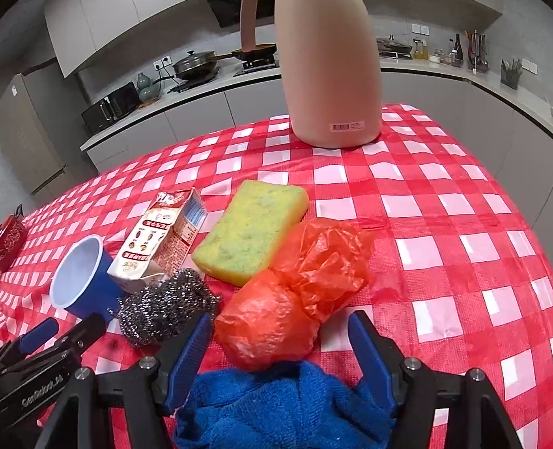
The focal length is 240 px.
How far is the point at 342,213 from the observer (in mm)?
207

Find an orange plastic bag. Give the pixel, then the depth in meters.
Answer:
(296, 294), 0.105 meters

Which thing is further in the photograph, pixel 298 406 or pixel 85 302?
pixel 85 302

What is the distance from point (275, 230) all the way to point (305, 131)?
171 mm

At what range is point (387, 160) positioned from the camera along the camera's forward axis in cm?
25.3

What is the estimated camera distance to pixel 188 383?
75mm

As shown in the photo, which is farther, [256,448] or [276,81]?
[276,81]

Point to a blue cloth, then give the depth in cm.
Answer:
(284, 416), 8.0 cm

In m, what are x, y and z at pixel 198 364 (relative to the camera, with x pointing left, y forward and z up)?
(0.035, 0.089, -0.060)

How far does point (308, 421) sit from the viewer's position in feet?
0.260

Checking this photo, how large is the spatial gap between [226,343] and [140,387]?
5.1cm

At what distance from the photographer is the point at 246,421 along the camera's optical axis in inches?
3.14

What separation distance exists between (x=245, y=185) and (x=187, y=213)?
0.061m

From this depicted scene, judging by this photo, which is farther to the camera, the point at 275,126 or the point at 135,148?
the point at 135,148

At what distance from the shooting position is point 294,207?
0.648 feet

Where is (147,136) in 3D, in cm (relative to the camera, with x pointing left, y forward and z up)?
(91.3, 147.5, 65.3)

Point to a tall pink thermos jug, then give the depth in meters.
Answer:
(329, 62), 0.212 meters

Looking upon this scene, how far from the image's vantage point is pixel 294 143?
1.049 feet

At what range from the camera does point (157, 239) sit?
0.625 ft
